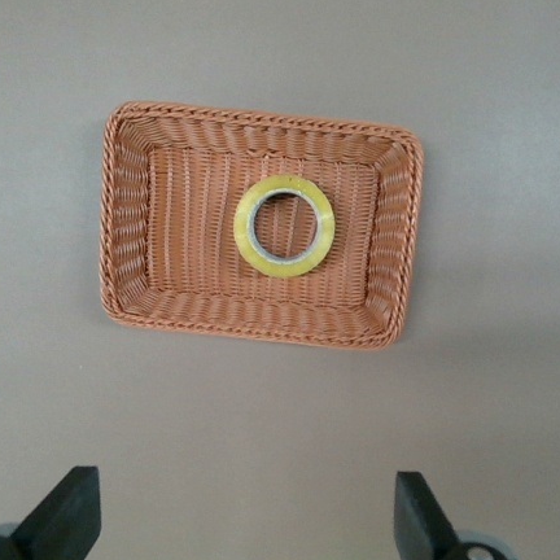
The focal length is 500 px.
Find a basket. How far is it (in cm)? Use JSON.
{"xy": [179, 161], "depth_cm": 59.6}
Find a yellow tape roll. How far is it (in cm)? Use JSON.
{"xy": [271, 265], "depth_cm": 56.9}
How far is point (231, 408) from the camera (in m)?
0.653
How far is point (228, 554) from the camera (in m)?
0.690
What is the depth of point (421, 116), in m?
0.587
